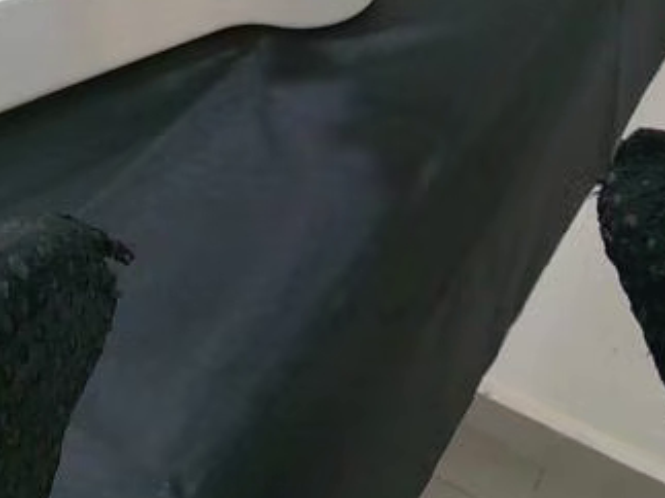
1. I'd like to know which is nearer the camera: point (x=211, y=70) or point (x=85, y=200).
point (x=85, y=200)
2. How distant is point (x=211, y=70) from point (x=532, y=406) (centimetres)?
66.0 cm
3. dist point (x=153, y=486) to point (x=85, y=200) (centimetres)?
8.4 cm
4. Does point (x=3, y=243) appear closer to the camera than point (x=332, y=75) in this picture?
yes
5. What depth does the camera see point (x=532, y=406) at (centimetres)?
84.4 cm
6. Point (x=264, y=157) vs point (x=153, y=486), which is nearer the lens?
point (x=153, y=486)
